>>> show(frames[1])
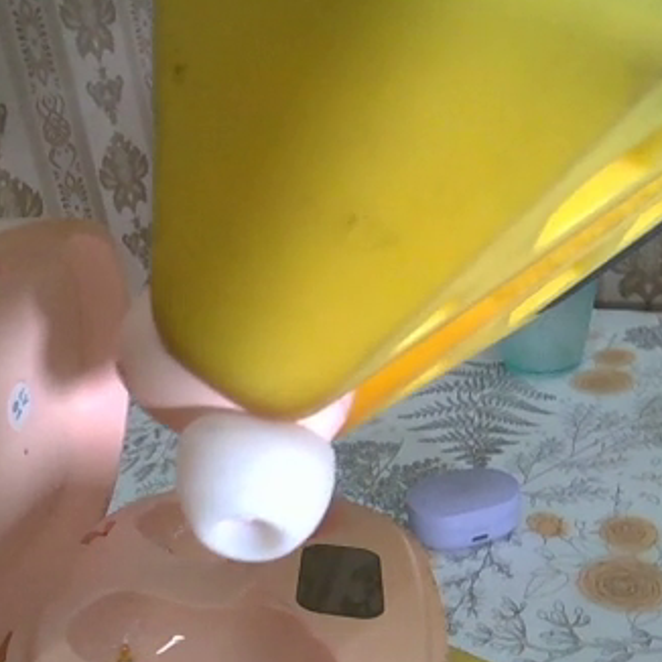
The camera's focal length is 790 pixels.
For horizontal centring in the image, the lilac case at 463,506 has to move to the left.
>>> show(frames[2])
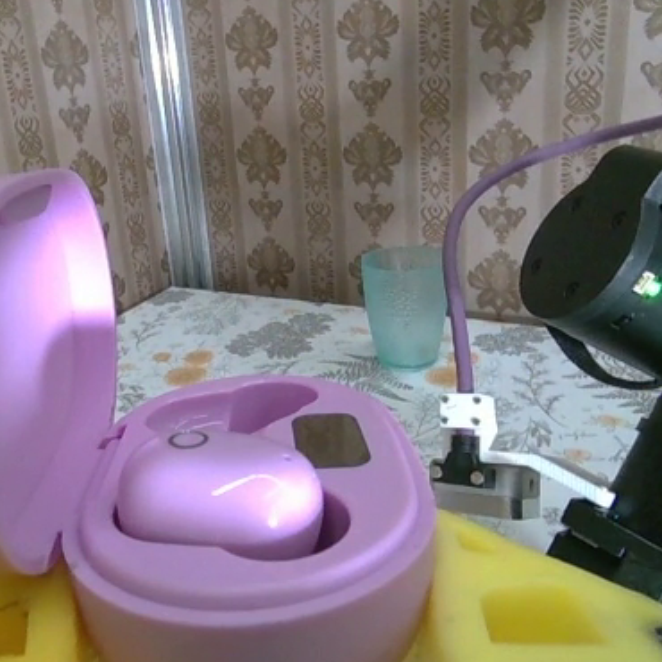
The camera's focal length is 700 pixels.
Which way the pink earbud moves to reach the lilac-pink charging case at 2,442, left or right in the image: left.
